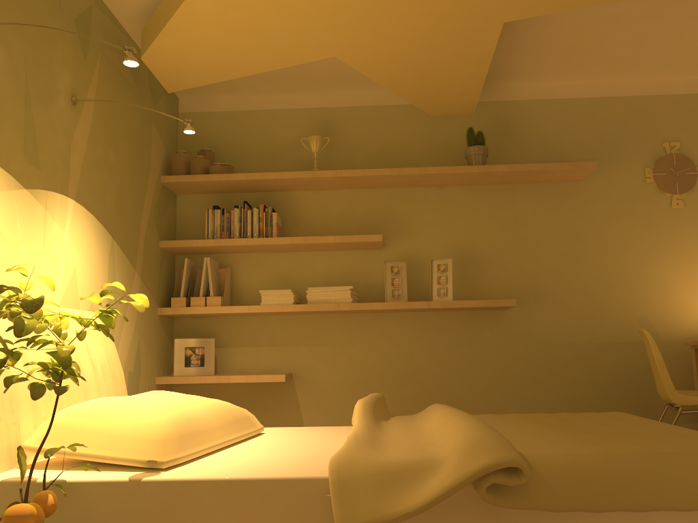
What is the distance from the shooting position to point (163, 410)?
1885 millimetres

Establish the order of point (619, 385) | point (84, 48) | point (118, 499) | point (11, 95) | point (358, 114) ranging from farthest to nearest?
point (358, 114) > point (619, 385) > point (84, 48) > point (11, 95) > point (118, 499)

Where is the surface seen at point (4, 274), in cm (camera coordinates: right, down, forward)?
(-119, 4, 208)

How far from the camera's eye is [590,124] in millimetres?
3904

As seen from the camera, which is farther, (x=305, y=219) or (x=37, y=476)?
(x=305, y=219)

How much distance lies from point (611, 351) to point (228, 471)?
282cm

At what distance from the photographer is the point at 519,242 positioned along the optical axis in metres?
3.81

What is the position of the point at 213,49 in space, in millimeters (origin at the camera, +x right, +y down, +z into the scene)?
(-655, -1022, 2911)

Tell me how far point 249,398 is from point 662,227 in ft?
9.15

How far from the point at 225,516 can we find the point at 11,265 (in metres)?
1.23

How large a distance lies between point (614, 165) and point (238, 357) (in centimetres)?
268

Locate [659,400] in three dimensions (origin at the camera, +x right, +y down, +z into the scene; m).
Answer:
(1.87, 0.84, 3.64)

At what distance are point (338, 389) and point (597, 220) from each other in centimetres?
194

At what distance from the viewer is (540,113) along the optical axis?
393 cm

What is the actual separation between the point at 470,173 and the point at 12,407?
8.82 feet

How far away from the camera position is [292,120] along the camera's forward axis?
399cm

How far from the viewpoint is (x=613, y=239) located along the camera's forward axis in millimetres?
3787

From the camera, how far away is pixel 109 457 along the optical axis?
1683 mm

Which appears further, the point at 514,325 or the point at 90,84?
the point at 514,325

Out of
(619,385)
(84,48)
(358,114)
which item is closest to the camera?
(84,48)

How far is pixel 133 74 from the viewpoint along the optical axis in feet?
10.8

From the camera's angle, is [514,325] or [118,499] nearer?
[118,499]

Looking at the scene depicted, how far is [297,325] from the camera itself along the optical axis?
3795 millimetres
